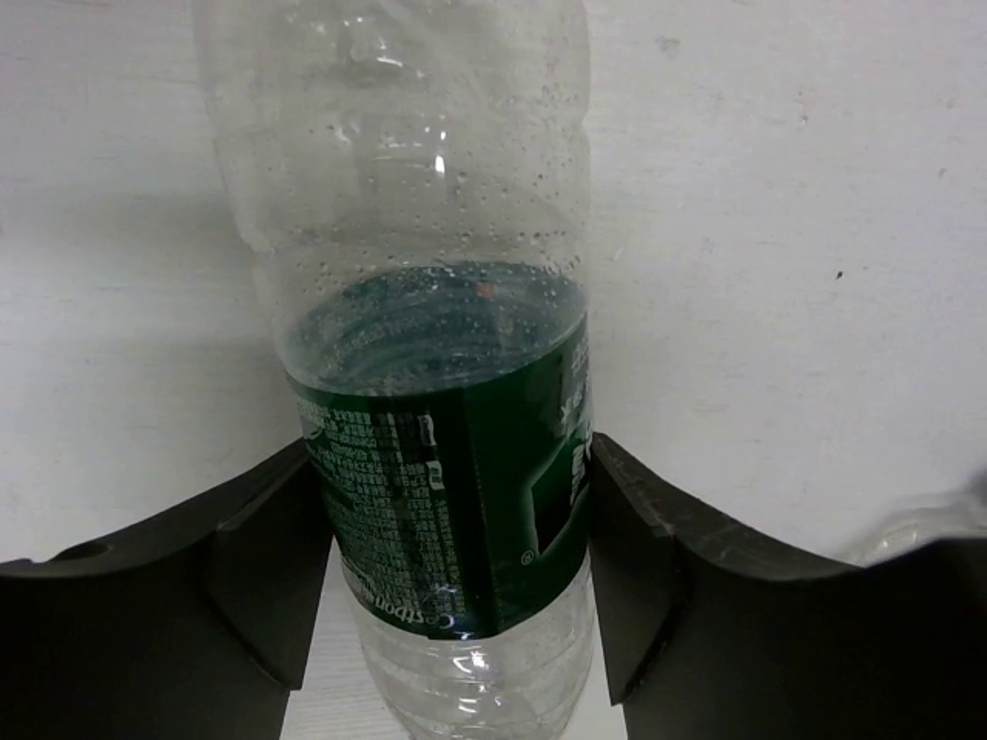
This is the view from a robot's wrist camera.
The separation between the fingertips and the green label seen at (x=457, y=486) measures 4.3 cm.
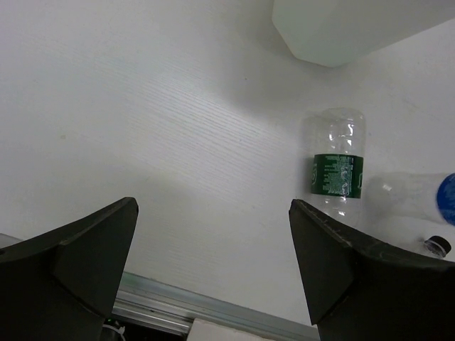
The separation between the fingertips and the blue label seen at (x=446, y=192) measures 31.2 cm.
